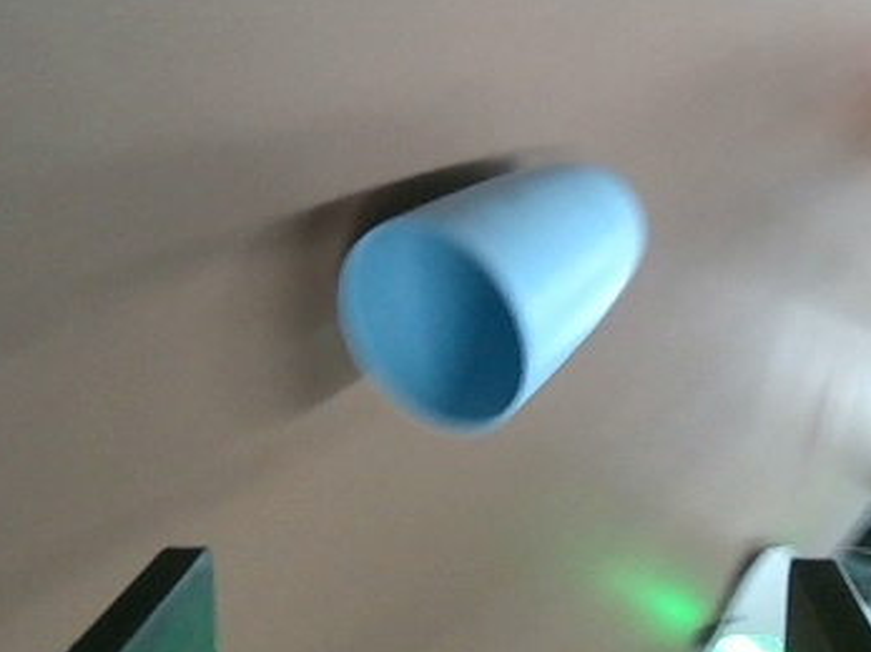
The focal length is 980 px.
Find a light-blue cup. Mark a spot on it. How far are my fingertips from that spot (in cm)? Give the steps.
Where the fingertips would meet: at (501, 611), depth ~ 16.4 cm
Light-blue cup: at (468, 294), depth ~ 36.4 cm
Ahead = object depth - fingertip depth = 36.4 - 16.4 = 20.0 cm
Right of the fingertips ~ -2.5 cm
Down from the fingertips ~ -4.3 cm
Distance = sqrt(ahead**2 + right**2 + down**2) = sqrt(20.0**2 + (-2.5)**2 + (-4.3)**2) = 20.6 cm
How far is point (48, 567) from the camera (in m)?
0.28
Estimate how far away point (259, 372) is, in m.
0.33
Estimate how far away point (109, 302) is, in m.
0.27
